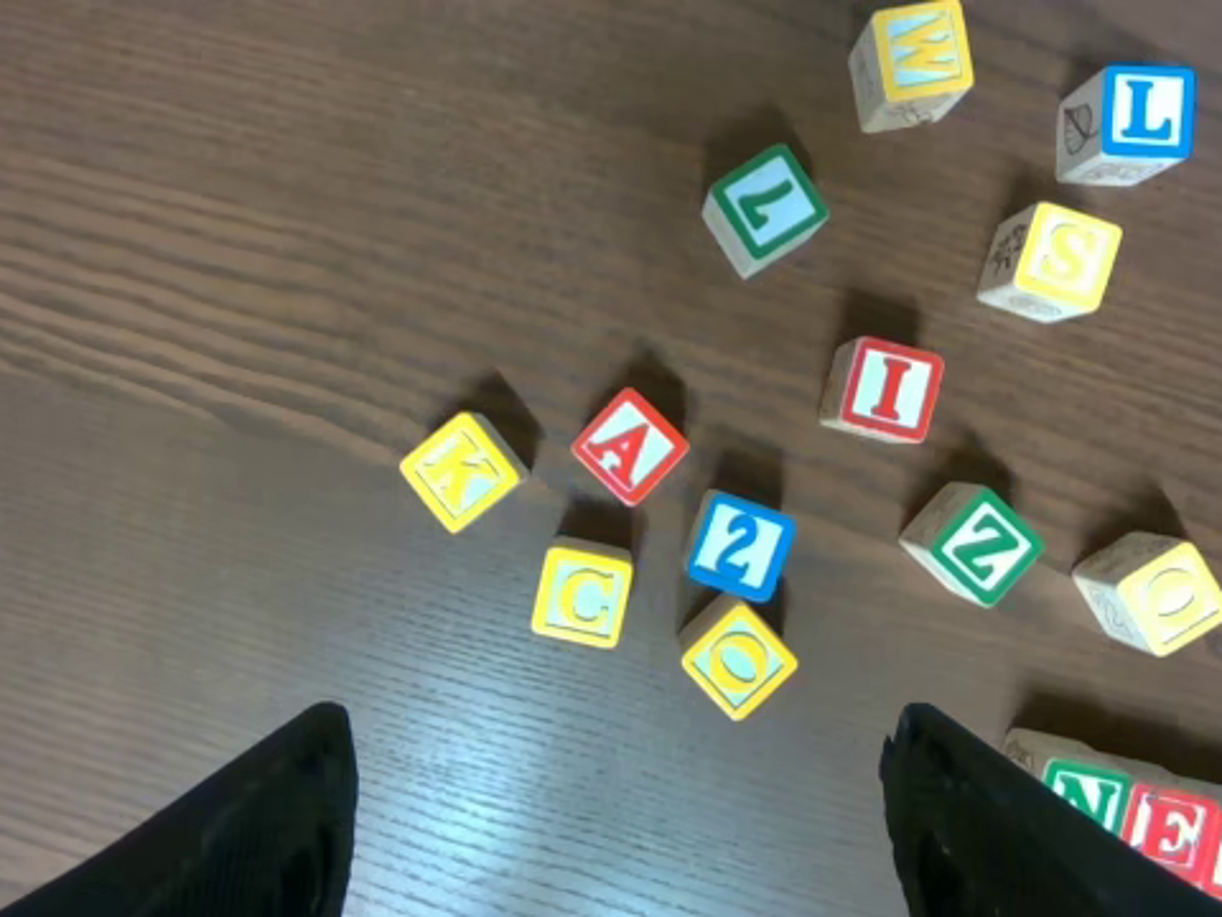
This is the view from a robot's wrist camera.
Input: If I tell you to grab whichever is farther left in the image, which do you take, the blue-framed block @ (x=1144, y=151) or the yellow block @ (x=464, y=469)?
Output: the yellow block
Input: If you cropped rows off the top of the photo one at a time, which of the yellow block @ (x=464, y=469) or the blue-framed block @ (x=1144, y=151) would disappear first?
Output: the blue-framed block
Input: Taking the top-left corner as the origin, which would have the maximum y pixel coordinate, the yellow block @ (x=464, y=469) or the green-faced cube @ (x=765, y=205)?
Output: the yellow block
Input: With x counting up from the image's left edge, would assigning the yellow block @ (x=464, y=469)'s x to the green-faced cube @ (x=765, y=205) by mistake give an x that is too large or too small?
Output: too small
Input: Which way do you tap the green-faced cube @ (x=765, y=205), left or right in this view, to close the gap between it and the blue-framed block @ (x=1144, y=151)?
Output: right
